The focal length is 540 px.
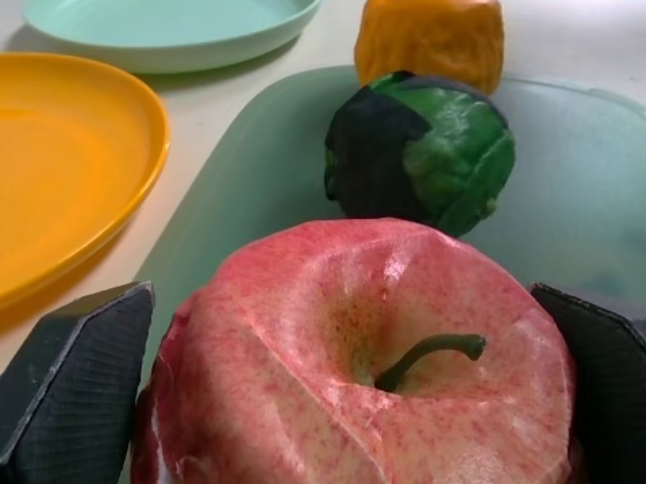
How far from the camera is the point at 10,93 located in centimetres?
27.0

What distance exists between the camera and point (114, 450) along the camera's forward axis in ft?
0.252

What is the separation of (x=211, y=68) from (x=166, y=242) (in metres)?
0.152

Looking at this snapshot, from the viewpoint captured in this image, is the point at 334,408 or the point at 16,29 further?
the point at 16,29

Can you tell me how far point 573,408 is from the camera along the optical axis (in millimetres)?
75

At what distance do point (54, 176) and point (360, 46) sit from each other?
5.79 inches

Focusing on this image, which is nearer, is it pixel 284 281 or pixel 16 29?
pixel 284 281

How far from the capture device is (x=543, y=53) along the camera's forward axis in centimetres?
32.5

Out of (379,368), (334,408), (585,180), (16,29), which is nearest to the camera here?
(334,408)

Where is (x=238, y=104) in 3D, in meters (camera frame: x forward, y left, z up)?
(0.279, 0.044, 0.072)

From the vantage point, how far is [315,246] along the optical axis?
3.45 inches

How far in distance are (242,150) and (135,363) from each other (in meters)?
0.167

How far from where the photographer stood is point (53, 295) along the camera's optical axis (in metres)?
0.177

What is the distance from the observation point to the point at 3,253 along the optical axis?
7.44 inches

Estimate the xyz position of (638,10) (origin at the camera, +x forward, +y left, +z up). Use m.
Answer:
(0.384, -0.220, 0.162)

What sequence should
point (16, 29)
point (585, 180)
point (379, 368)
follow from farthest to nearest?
point (16, 29) > point (585, 180) > point (379, 368)

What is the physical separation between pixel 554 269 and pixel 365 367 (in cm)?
12.6

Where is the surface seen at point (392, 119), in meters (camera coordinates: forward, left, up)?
(0.160, -0.020, 0.036)

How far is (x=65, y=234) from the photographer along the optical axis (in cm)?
19.7

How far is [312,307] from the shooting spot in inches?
3.11

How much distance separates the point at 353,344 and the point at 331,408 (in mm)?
19

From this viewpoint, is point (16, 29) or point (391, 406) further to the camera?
point (16, 29)
